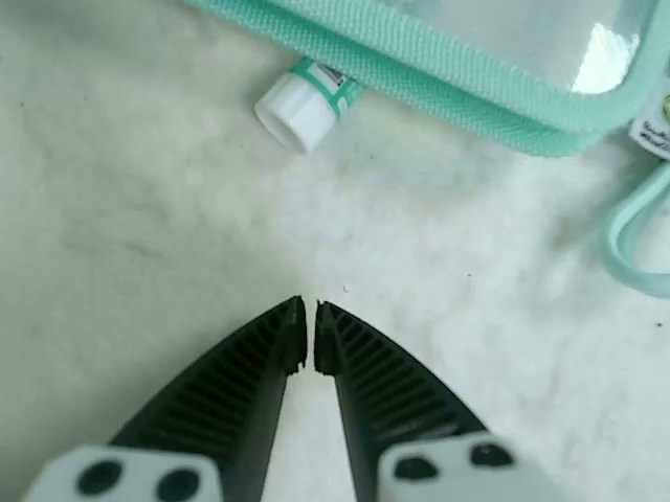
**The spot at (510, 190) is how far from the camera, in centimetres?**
about 15.5 cm

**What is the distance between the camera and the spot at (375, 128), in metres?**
about 0.152 m

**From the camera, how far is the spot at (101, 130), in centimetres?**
about 14.3 cm

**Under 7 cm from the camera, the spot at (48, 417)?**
no

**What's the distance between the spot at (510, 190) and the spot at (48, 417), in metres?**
about 0.155 m

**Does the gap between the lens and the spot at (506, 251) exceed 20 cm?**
no

